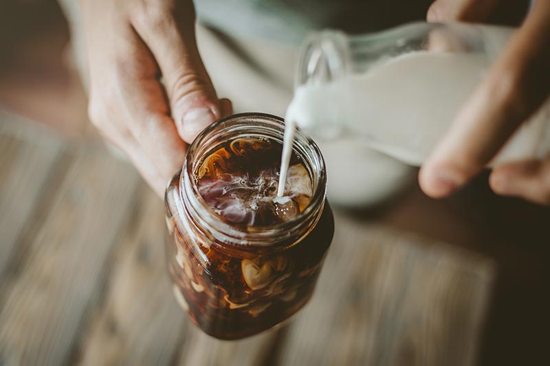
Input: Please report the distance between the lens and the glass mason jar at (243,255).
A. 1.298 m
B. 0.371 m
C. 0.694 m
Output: B
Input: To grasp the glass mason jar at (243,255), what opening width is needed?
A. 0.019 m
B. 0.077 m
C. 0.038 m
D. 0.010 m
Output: B
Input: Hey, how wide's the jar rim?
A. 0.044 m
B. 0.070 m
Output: B
